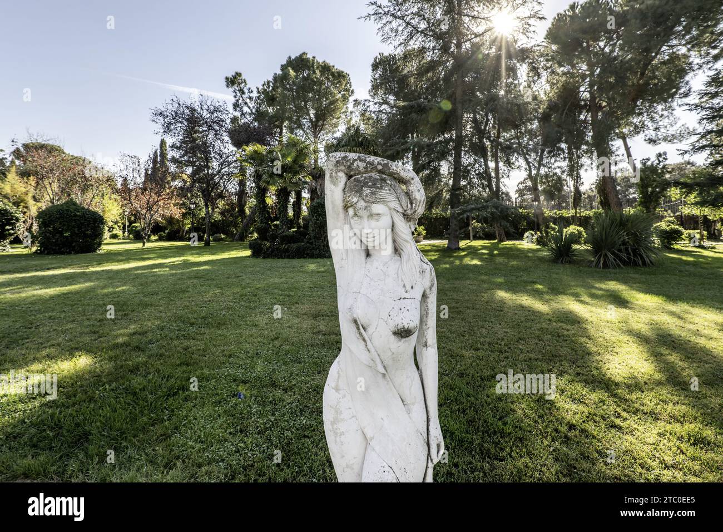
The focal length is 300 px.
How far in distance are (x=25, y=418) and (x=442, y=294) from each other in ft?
21.6

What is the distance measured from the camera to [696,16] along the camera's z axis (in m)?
10.9

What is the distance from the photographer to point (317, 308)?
6105 mm

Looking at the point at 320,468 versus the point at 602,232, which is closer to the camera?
the point at 320,468

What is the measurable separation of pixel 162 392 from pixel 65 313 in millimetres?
4228

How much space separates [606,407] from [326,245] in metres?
11.2

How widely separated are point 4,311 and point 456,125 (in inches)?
644

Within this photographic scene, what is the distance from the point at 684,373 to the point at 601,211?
15367 millimetres

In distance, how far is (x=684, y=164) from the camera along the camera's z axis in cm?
1970

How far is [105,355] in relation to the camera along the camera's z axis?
391 cm

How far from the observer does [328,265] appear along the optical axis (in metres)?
11.0

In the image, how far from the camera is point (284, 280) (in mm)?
8570

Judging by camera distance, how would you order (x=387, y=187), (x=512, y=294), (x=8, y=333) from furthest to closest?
(x=512, y=294)
(x=8, y=333)
(x=387, y=187)

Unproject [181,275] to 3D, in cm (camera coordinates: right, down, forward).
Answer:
(-564, 29, 925)

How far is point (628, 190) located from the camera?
149ft

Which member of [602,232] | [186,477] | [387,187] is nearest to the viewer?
[387,187]

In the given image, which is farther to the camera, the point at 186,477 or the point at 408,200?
the point at 186,477

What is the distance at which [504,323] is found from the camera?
5254 mm

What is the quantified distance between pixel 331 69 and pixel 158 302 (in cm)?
2363

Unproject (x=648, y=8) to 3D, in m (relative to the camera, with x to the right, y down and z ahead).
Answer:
(11.43, -10.23, 11.78)

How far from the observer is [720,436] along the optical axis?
2.54 metres

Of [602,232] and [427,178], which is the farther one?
[427,178]

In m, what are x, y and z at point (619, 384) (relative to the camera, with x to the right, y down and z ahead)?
(2.92, 1.34, 3.34)
